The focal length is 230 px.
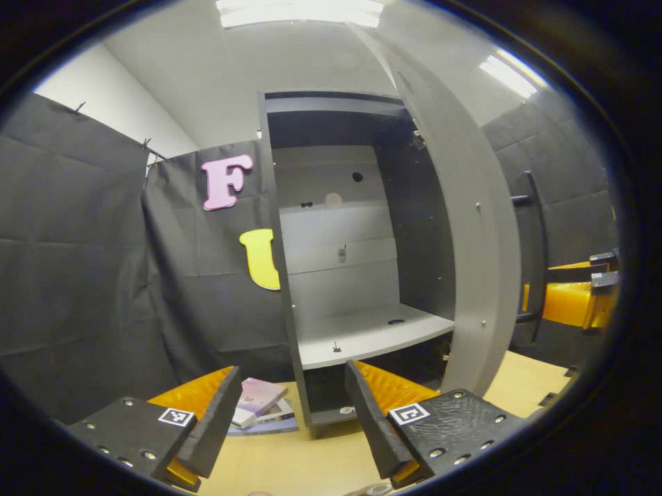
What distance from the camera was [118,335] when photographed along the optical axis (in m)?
0.479

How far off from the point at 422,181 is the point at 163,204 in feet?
3.676

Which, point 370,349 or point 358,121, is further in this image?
point 358,121

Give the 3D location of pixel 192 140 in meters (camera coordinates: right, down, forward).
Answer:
(-1.735, -1.663, 2.153)

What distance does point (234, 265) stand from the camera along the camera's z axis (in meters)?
0.891

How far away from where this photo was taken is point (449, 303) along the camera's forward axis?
45.9 centimetres

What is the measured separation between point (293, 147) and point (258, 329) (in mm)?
829

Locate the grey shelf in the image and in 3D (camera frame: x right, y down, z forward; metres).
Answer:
[371, 334], at (0.102, 0.224, 0.473)

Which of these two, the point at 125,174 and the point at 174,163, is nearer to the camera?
the point at 125,174

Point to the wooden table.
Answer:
[288, 461]

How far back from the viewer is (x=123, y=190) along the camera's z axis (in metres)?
0.654

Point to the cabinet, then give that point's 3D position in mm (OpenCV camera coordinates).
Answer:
(357, 241), at (83, -23, 682)

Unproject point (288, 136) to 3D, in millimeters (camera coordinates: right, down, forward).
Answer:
(-107, -371, 557)

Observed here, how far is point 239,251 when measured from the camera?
0.915m

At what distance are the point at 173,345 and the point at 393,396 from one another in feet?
3.440

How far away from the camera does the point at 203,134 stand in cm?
221.1

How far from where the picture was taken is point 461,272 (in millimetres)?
401

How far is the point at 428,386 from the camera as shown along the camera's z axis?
0.432 meters

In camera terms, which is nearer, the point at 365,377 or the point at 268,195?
the point at 365,377

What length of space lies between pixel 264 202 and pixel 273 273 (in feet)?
1.282
